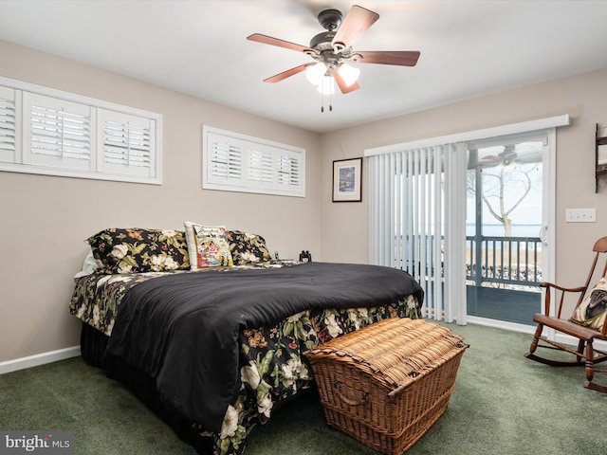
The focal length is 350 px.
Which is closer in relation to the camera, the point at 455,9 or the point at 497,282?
the point at 455,9

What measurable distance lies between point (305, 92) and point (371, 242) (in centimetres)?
205

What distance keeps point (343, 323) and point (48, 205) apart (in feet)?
8.10

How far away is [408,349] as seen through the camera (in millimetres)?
1749

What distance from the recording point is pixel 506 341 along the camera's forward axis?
3.22 metres

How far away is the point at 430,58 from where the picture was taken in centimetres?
287

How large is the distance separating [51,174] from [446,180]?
3.77m

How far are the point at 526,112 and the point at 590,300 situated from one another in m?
1.88

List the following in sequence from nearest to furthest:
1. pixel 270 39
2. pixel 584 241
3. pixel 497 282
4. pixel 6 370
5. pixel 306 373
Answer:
1. pixel 306 373
2. pixel 270 39
3. pixel 6 370
4. pixel 584 241
5. pixel 497 282

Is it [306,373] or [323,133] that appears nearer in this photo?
[306,373]

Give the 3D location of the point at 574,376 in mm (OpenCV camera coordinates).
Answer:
(1886, 1041, 2439)

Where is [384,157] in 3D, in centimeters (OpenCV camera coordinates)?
(104, -89, 448)

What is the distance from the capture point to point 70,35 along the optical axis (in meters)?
2.53

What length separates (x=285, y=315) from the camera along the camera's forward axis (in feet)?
5.49

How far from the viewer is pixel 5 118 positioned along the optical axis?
258 centimetres

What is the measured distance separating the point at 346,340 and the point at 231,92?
2810mm

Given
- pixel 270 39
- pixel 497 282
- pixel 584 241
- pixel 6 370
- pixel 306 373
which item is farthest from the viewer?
pixel 497 282

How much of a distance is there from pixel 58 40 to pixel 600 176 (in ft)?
14.9

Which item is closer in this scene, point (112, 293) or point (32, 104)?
point (112, 293)

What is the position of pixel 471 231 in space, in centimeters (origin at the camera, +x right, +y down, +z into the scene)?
(202, 5, 419)

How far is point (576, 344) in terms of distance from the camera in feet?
10.3

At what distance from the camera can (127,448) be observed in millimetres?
1629

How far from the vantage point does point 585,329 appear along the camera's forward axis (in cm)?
238
